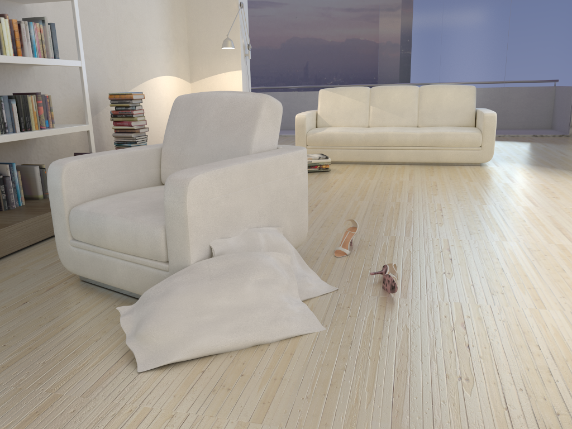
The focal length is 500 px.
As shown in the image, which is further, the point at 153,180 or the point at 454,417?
the point at 153,180

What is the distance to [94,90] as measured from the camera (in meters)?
4.53

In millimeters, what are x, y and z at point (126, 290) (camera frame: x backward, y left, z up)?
(-2129, 685, -325)

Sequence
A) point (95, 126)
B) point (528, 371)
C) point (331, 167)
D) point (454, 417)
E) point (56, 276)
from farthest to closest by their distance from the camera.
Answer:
point (331, 167) → point (95, 126) → point (56, 276) → point (528, 371) → point (454, 417)

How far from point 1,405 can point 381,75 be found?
787 centimetres

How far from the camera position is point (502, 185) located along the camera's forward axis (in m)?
4.29

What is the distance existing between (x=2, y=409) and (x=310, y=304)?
1122mm

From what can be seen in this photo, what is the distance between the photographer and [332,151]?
5657 millimetres

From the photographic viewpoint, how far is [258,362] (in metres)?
1.62

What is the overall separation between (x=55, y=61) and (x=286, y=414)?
302cm

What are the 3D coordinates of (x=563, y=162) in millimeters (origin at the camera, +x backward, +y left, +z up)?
(-5408, -3028, 564)

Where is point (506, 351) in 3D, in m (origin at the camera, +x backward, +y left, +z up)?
(-1.66, -0.74, -0.46)

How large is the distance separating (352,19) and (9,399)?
14.0 meters

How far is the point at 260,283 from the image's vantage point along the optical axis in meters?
1.83

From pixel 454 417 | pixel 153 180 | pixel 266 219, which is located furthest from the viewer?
pixel 153 180

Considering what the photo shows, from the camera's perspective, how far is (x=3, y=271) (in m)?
2.51

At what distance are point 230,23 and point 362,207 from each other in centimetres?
363

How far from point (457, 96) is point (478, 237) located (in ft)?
11.1

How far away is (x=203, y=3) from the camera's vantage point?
6.17 m

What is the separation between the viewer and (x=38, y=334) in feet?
6.05

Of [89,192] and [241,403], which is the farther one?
[89,192]

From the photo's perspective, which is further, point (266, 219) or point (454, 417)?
point (266, 219)

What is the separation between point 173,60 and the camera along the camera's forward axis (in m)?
5.99
